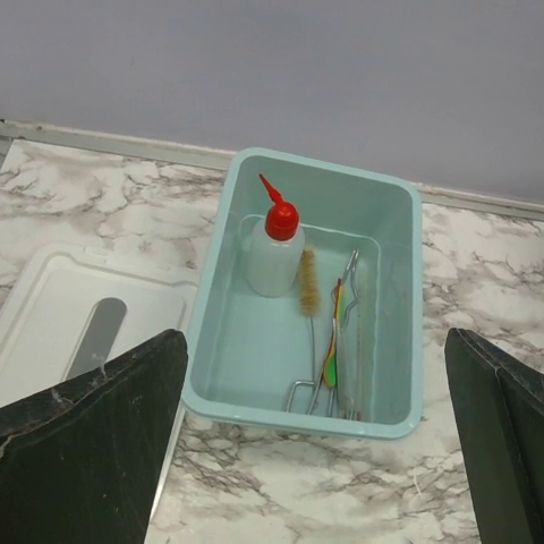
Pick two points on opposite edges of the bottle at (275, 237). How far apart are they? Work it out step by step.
Actual size ≈ 5.6 cm
Edge pixels: (252, 234), (303, 242)
Size in the image = √((303 − 252)² + (242 − 234)²) = 52 px
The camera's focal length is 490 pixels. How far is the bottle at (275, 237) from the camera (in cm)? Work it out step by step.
Distance from the camera = focal length × actual size / size in the image = 490 × 5.6 / 52 = 52.8 cm
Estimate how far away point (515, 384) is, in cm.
9.7
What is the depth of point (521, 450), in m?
0.09
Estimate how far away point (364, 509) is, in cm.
52.2
